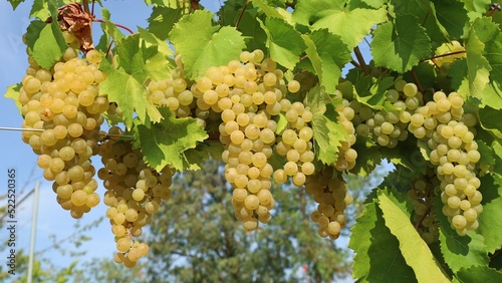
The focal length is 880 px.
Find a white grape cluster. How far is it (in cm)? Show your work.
Position in the image: (246, 126)
Endpoints: (178, 56), (298, 185)
Apparent size = √((298 - 178)² + (185 - 56)²) = 176 px
Physical size ≈ 18.5 cm
Depth = focal length · physical size / apparent size = 880 · 18.5 / 176 = 92.5 cm
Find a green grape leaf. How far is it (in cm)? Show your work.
Position in the image: (134, 77)
Endpoints: (130, 127), (138, 34)
Apparent size = √((138 - 130)² + (127 - 34)²) = 93 px
Physical size ≈ 9.7 cm
Depth = focal length · physical size / apparent size = 880 · 9.7 / 93 = 91.8 cm
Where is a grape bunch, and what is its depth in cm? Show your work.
Position in the image: (65, 123)
Endpoints: (65, 33), (73, 216)
Apparent size = √((73 - 65)² + (216 - 33)²) = 183 px
Physical size ≈ 19.2 cm
Depth = focal length · physical size / apparent size = 880 · 19.2 / 183 = 92.3 cm
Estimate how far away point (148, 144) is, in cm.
93.4
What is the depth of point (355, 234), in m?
1.032
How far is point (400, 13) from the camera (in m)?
1.031
